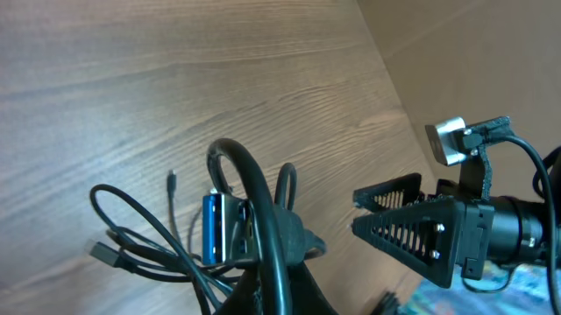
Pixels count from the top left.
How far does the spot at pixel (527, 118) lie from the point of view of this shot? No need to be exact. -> About 26 in
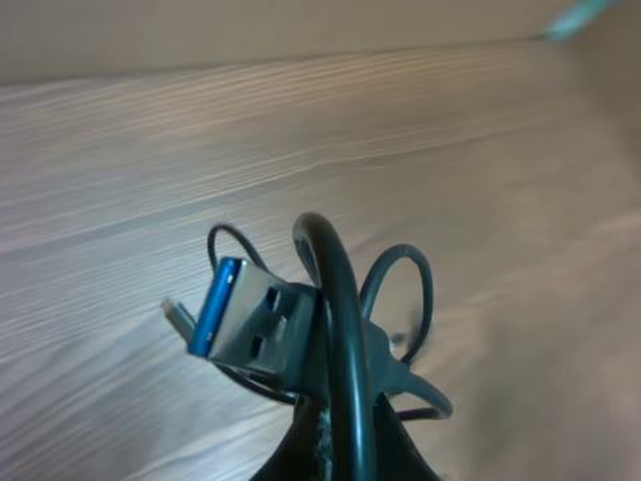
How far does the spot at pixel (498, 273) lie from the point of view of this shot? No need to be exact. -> About 23 in
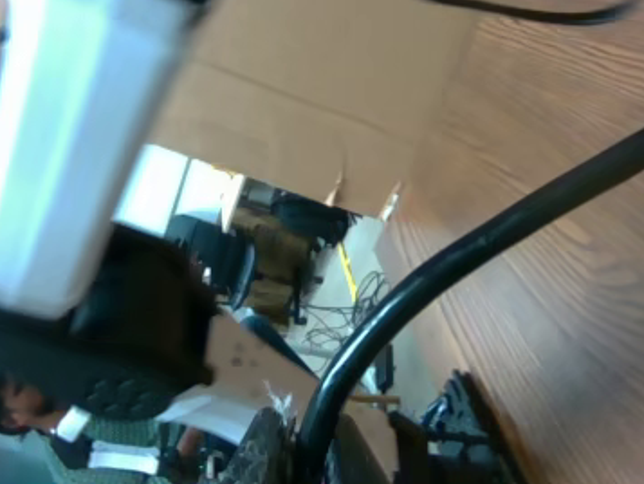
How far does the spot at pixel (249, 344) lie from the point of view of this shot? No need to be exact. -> About 14 in
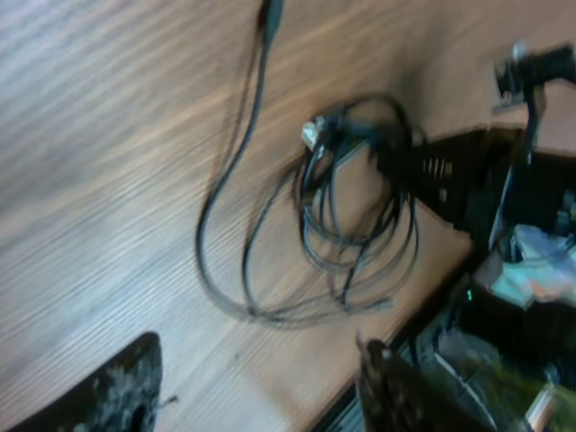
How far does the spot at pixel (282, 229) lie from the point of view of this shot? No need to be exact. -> About 12 in
